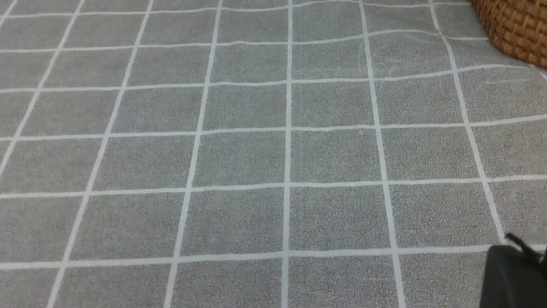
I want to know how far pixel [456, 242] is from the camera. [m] About 0.235 metres from the camera.
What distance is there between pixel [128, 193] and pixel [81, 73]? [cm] I get 10.4 centimetres.
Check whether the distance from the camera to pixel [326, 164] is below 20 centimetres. no
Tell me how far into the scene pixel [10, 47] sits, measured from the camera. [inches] That's 14.2 inches.
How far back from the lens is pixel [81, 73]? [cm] 33.5 centimetres, roughly.
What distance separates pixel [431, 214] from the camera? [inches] I'd say 9.7 inches.
